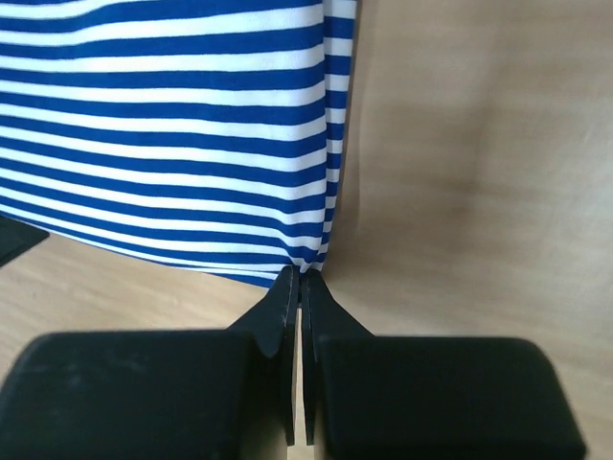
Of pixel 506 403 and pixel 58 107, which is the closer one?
pixel 506 403

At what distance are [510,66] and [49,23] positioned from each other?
0.165 m

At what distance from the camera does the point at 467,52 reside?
100 mm

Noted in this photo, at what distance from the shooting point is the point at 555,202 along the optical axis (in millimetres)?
105

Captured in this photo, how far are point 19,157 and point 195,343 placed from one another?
20.2 centimetres

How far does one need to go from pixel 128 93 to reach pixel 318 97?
7.6 cm

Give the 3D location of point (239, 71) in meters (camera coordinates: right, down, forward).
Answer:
(-0.022, -0.051, 0.121)

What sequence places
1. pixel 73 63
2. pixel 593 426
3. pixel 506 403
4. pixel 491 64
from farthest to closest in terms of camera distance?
1. pixel 73 63
2. pixel 593 426
3. pixel 491 64
4. pixel 506 403

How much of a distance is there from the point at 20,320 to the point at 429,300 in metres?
0.335

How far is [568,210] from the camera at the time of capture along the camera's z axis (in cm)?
10.4

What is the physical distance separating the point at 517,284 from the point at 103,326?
9.71 inches

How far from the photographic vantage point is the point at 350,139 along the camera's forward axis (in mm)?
125

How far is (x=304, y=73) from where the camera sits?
11.4 centimetres

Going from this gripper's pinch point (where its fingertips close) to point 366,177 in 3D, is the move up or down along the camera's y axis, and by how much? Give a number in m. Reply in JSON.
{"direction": "up", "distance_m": 0.036}

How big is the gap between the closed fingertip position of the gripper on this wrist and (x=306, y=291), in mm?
38

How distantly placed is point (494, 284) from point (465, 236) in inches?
0.74

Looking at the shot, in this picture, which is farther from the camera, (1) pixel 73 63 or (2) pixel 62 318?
(2) pixel 62 318

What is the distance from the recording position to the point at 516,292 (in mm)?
120

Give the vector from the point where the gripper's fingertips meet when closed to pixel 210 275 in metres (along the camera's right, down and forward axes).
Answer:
(-0.045, 0.004, 0.033)

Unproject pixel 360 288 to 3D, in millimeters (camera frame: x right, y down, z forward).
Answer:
(20, 23, 146)

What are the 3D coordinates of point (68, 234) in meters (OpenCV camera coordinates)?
(-0.123, 0.002, 0.191)

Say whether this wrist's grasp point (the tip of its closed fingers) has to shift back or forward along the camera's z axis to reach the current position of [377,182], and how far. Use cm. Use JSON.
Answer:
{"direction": "back", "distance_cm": 2.3}

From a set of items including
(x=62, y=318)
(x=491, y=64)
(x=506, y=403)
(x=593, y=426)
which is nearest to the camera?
(x=506, y=403)

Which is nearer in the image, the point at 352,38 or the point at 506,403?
the point at 506,403

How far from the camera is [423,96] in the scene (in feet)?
0.359

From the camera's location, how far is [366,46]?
0.111 metres

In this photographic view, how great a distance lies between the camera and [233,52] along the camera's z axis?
119mm
